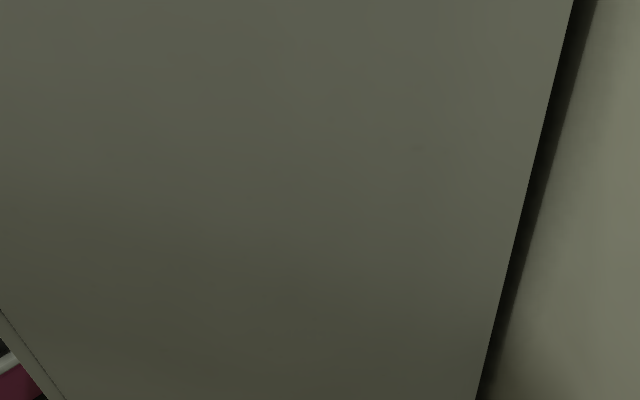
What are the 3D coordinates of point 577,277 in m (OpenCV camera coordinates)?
(0.147, 0.044, 0.260)

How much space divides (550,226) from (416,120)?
114 millimetres

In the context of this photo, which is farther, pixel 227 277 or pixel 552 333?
pixel 227 277

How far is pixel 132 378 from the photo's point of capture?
425 mm

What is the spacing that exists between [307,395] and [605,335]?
28.6 centimetres

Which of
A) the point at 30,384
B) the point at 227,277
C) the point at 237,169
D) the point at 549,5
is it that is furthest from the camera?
the point at 30,384

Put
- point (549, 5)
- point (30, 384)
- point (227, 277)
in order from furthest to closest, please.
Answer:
1. point (30, 384)
2. point (227, 277)
3. point (549, 5)

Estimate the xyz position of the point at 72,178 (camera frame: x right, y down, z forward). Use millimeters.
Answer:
(-158, -14, 292)

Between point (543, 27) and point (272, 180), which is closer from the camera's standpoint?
point (543, 27)

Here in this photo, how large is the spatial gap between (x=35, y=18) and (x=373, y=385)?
38.6 centimetres

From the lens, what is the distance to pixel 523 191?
29.6 centimetres

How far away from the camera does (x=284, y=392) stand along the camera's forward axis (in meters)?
0.438

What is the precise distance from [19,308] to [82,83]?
21.9cm

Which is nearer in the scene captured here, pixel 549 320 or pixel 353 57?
pixel 353 57

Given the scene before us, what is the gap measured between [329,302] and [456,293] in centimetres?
9.9

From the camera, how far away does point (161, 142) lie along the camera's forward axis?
0.276m

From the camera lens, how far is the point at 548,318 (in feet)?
0.986

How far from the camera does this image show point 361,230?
316 millimetres

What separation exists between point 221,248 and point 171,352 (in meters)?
0.138

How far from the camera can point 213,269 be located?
34.0cm

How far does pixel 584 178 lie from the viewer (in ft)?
0.813

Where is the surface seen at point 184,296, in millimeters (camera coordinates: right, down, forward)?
(-106, 76, 358)

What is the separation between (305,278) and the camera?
0.345 m
